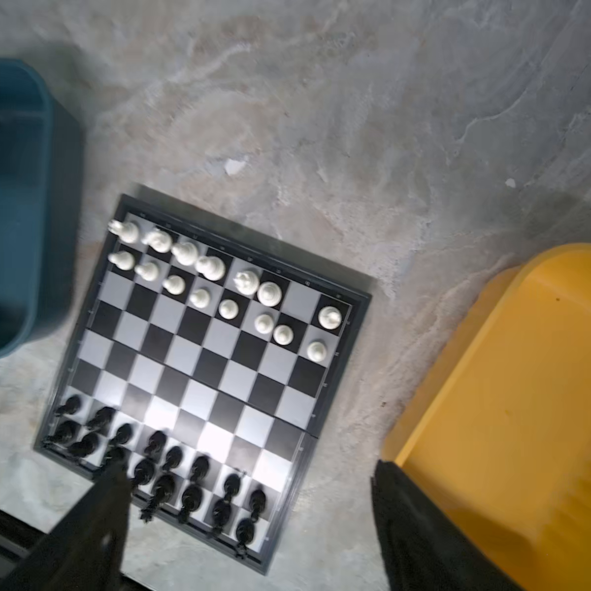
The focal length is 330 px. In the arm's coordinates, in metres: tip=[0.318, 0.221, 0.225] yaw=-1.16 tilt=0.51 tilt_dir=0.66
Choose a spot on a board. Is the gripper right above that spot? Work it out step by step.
Board: at (189, 376)
Going straight down, the gripper lands at: (279, 358)
Offset right in the picture ≈ -0.082 m
Offset up in the picture ≈ -0.017 m
Picture right, in the arm's axes = (cos(yaw), sin(yaw)) = (cos(-1.16), sin(-1.16)) = (0.399, -0.917)
Picture up, in the arm's axes = (-sin(yaw), cos(yaw)) = (0.917, 0.399)
Move = offset right × picture right + offset up × picture up = -0.082 × (0.399, -0.917) + (-0.017) × (0.917, 0.399) = (-0.048, 0.068) m
New position = tip + move = (0.318, 0.221) + (-0.048, 0.068) = (0.270, 0.289) m
Length of the move = √((-0.048)² + 0.068²) = 0.083 m
Lined up (within 0.02 m)? 0.083 ≥ 0.02, so no
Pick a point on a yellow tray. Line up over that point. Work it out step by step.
Yellow tray: at (550, 436)
Going straight down, the gripper lands at: (279, 358)
Offset right in the picture ≈ 0.228 m
Offset up in the picture ≈ -0.061 m
Picture right, in the arm's axes = (cos(yaw), sin(yaw)) = (cos(-1.16), sin(-1.16)) = (0.399, -0.917)
Picture up, in the arm's axes = (-sin(yaw), cos(yaw)) = (0.917, 0.399)
Move = offset right × picture right + offset up × picture up = 0.228 × (0.399, -0.917) + (-0.061) × (0.917, 0.399) = (0.035, -0.233) m
New position = tip + move = (0.318, 0.221) + (0.035, -0.233) = (0.353, -0.012) m
Length of the move = √(0.035² + (-0.233)²) = 0.236 m
Lined up before moving (within 0.02 m)? 0.236 ≥ 0.02, so no
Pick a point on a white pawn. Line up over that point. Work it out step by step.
White pawn: at (120, 259)
Going straight down, the gripper lands at: (279, 358)
Offset right in the picture ≈ -0.142 m
Offset up in the picture ≈ 0.084 m
Picture right, in the arm's axes = (cos(yaw), sin(yaw)) = (cos(-1.16), sin(-1.16)) = (0.399, -0.917)
Picture up, in the arm's axes = (-sin(yaw), cos(yaw)) = (0.917, 0.399)
Move = offset right × picture right + offset up × picture up = -0.142 × (0.399, -0.917) + 0.084 × (0.917, 0.399) = (0.020, 0.164) m
New position = tip + move = (0.318, 0.221) + (0.020, 0.164) = (0.338, 0.385) m
Length of the move = √(0.020² + 0.164²) = 0.165 m
Lined up before moving (within 0.02 m)? 0.165 ≥ 0.02, so no
